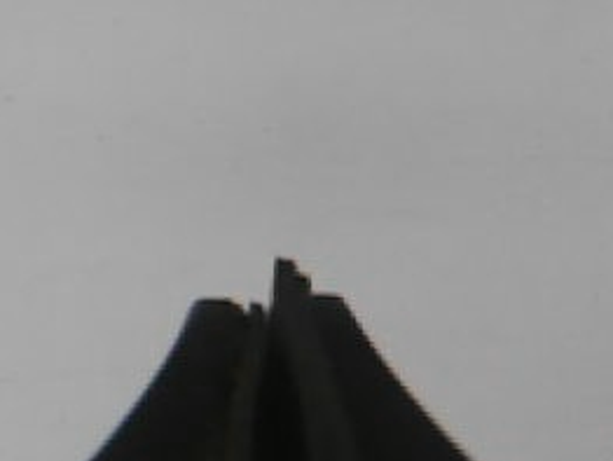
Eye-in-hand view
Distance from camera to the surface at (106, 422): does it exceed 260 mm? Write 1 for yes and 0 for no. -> 1
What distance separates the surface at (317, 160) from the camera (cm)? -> About 38.5 cm.
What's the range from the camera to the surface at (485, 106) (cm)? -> Roughly 40.4 cm from the viewpoint.
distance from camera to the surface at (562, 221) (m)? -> That's 0.382 m.
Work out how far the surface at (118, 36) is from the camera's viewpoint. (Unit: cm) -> 40.4 cm from the camera.
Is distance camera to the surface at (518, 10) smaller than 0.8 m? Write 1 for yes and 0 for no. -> 1
